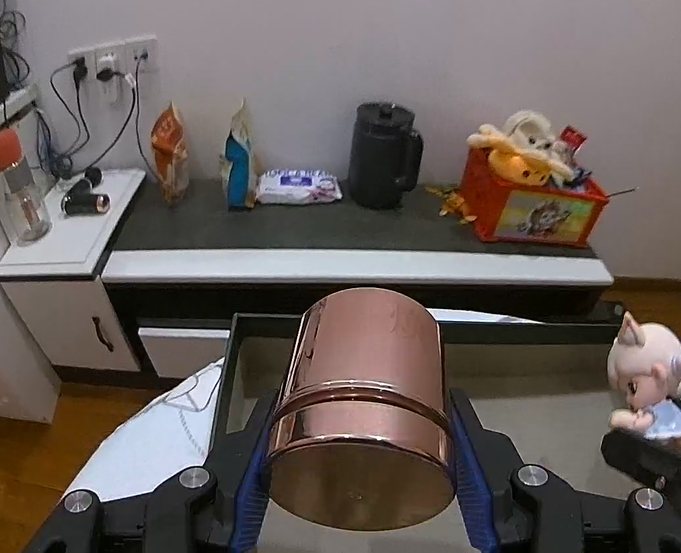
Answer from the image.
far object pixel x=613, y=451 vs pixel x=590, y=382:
Pixel x=590, y=382
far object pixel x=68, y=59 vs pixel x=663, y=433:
Pixel x=68, y=59
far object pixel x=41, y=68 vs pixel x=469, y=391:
Pixel x=41, y=68
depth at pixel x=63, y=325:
79.6 cm
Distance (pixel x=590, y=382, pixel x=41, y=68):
122.1 cm
